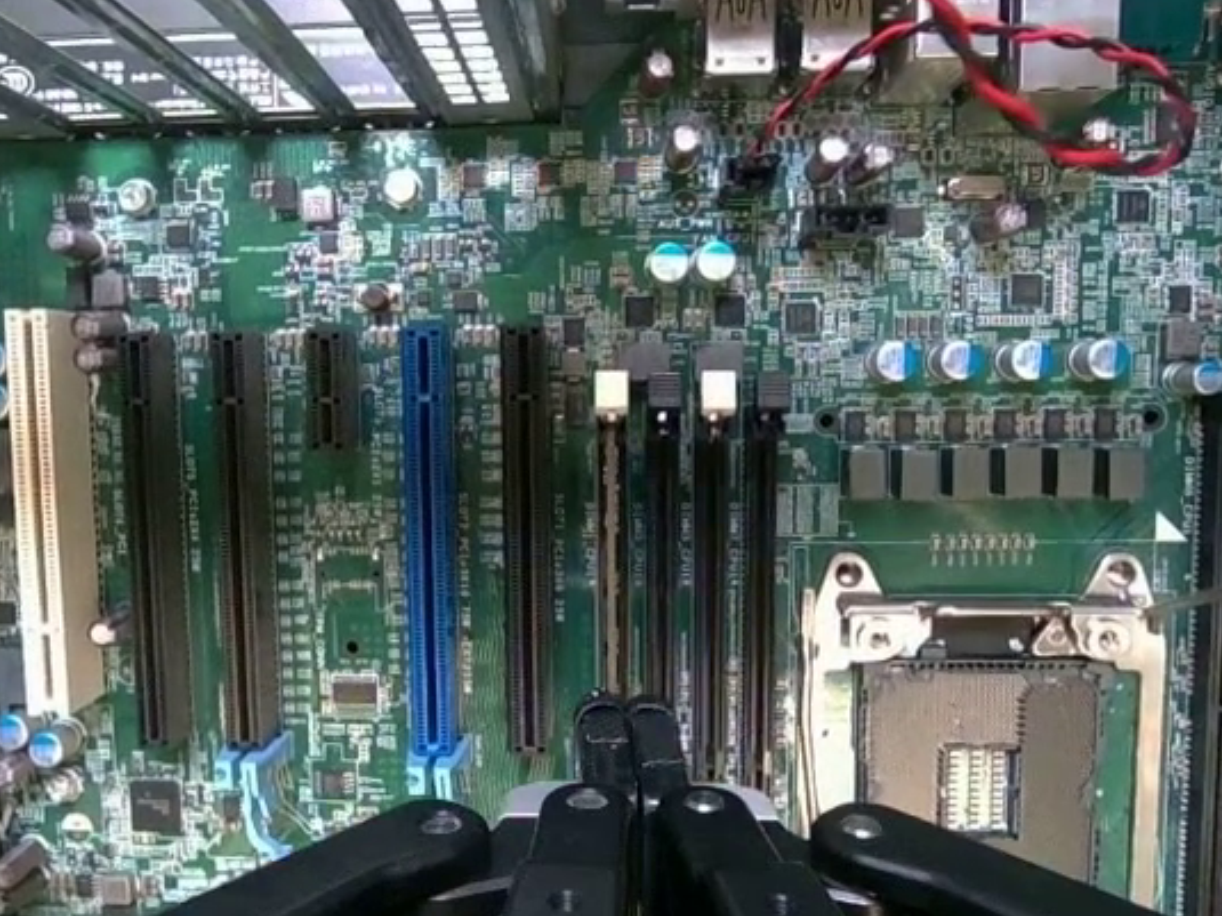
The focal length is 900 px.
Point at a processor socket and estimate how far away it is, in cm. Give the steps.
Location: (978, 748)
Opposite edges: (858, 746), (1092, 772)
Span in pixels = sqrt((1092 - 858)^2 + (772 - 746)^2) = 235 px
Real span: about 5.0 cm
Distance from the camera = focal length * real span / span in pixels = 900 * 5.0 / 235 = 19.1 cm
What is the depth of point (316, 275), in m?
0.193
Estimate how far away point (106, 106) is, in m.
0.178
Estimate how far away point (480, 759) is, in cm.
19.9
